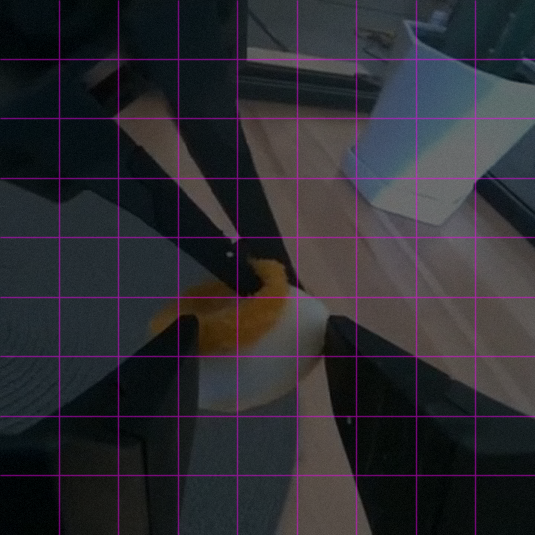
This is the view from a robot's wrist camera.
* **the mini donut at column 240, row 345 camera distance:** 4 inches
